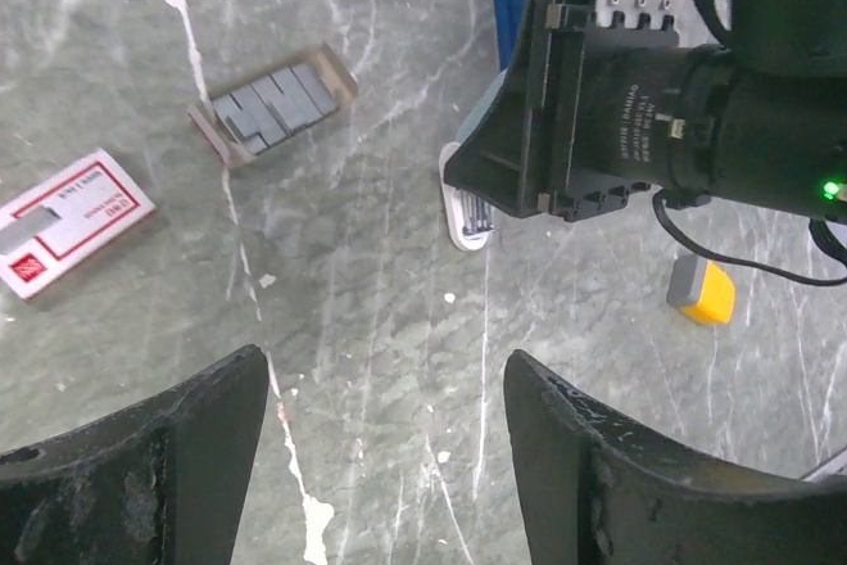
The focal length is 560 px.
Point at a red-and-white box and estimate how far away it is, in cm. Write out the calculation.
Pixel: (32, 239)
Opposite edges: (33, 187), (83, 259)
Apparent size = √((83 - 33)² + (259 - 187)²) = 88 px
Real size ≈ 3.7 cm
Depth = focal length × real size / apparent size = 560 × 3.7 / 88 = 23.5 cm
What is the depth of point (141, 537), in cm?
8.0
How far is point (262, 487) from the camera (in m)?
0.27
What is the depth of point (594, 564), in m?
0.08
